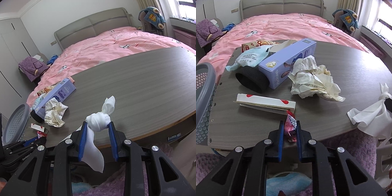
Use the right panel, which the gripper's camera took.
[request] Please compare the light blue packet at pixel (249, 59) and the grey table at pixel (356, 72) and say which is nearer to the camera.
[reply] light blue packet
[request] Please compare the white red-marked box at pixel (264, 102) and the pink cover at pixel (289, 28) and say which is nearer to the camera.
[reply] white red-marked box
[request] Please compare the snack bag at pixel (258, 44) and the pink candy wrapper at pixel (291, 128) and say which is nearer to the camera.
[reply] pink candy wrapper
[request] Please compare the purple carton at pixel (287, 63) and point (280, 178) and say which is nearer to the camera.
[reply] purple carton at pixel (287, 63)
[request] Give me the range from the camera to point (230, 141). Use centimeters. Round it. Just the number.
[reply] 10
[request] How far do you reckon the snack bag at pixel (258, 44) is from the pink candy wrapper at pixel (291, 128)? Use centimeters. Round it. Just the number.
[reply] 21
